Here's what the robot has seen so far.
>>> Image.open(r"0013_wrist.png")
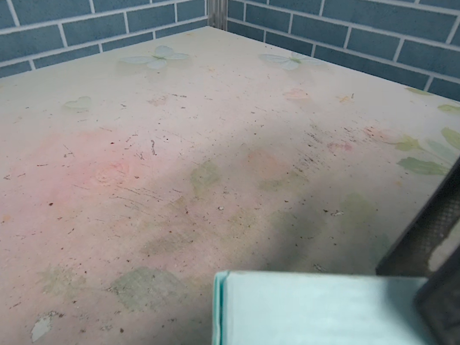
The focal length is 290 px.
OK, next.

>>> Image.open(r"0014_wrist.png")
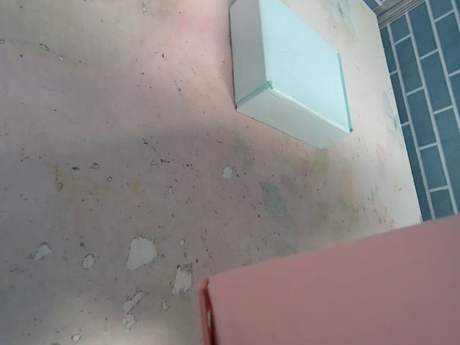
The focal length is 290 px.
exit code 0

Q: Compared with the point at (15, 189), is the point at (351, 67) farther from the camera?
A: yes
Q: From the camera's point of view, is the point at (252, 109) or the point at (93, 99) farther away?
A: the point at (252, 109)
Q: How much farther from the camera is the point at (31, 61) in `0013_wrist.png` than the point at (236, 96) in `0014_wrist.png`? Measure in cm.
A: 21.0 cm
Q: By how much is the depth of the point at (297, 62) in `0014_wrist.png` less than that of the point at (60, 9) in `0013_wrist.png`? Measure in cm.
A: 19.8 cm
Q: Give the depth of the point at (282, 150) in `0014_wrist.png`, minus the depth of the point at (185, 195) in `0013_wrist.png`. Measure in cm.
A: 5.8 cm
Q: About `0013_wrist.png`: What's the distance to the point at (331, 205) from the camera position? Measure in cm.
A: 25.9 cm
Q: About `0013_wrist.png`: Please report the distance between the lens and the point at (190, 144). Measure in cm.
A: 32.2 cm
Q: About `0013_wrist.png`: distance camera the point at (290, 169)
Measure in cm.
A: 29.6 cm
